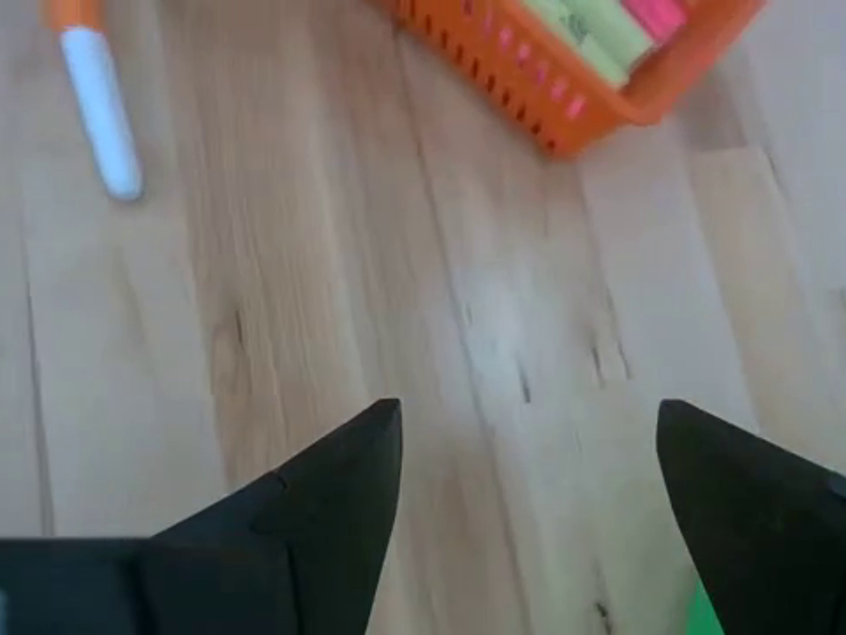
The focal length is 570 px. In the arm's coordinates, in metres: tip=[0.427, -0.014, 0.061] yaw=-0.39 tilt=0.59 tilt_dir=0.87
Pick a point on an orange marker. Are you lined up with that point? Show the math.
Orange marker: at (96, 67)
Spot straight below the gripper: (462, 425)
Gap right in the image ≈ -0.113 m
Gap up in the image ≈ 0.103 m
Image right, in the arm's axes = (cos(yaw), sin(yaw)) = (cos(-0.39), sin(-0.39)) = (0.925, -0.380)
Image up, in the arm's axes = (-sin(yaw), cos(yaw)) = (0.380, 0.925)
Move = gap right × image right + gap up × image up = -0.113 × (0.925, -0.380) + 0.103 × (0.380, 0.925) = (-0.065, 0.138) m
New position = tip + move = (0.427, -0.014) + (-0.065, 0.138) = (0.362, 0.124) m
Length of the move = √((-0.065)² + 0.138²) = 0.153 m
Lined up (within 0.02 m)? 0.153 ≥ 0.02, so no
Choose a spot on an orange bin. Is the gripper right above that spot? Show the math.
Orange bin: at (487, 36)
Spot straight below the gripper: (462, 425)
Gap right in the image ≈ 0.000 m
Gap up in the image ≈ 0.113 m
Image right, in the arm's axes = (cos(yaw), sin(yaw)) = (cos(-0.39), sin(-0.39)) = (0.925, -0.380)
Image up, in the arm's axes = (-sin(yaw), cos(yaw)) = (0.380, 0.925)
Move = gap right × image right + gap up × image up = 0.000 × (0.925, -0.380) + 0.113 × (0.380, 0.925) = (0.043, 0.105) m
New position = tip + move = (0.427, -0.014) + (0.043, 0.105) = (0.470, 0.091) m
Length of the move = √(0.043² + 0.105²) = 0.113 m
Lined up (within 0.02 m)? 0.113 ≥ 0.02, so no
